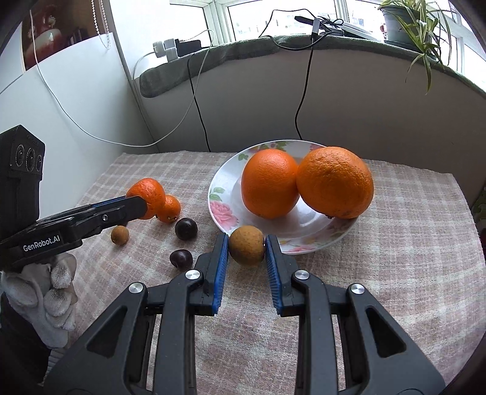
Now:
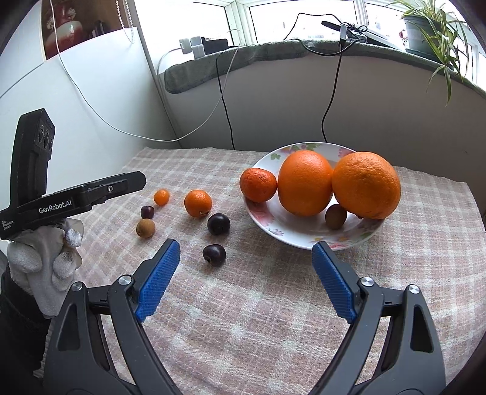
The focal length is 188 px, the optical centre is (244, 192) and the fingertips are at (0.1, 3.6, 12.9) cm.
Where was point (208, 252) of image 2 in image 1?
[175, 257]
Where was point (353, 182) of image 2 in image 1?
[316, 179]
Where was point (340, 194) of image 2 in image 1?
[305, 193]
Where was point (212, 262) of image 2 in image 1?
[179, 267]
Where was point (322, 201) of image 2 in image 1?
[288, 202]
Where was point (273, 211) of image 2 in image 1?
[238, 214]
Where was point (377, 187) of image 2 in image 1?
[343, 184]
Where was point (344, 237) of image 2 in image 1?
[312, 239]
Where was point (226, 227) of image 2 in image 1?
[193, 232]
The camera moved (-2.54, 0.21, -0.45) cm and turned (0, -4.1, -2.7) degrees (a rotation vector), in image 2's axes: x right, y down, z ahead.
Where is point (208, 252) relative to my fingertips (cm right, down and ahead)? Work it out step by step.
Same point in image 1: (175, 257)
Lens distortion: too large to triangulate
Depth ~ 18.5 cm
Right of the camera ~ -3.8 cm
Down from the camera ~ 6.3 cm
From the fingertips = (right, down, depth) - fingertips = (-3.8, 6.3, 18.5) - (0.1, 3.6, 12.9) = (-3.9, 2.7, 5.6) cm
Is that point where the fingertips would close? no
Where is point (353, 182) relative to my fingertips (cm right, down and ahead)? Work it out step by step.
Same point in image 1: (316, 179)
Lens distortion: too large to triangulate
Depth ~ 13.6 cm
Right of the camera ~ 9.0 cm
Down from the camera ~ -0.8 cm
From the fingertips = (right, down, depth) - fingertips = (9.0, -0.8, 13.6) - (0.1, 3.6, 12.9) = (8.9, -4.4, 0.7) cm
Is that point where the fingertips would close? no
